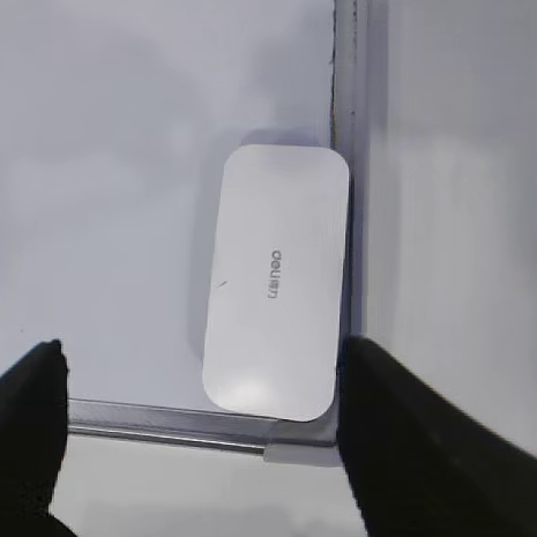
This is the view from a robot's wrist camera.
(1) how much further forward from fingertips to the eraser at (277,295)
Reply in plain English.
Solution: 13.9 cm forward.
(2) Do we move right or left to line up with the eraser at (277,295)? Reply in plain English.
Solution: Going by the photo, right.
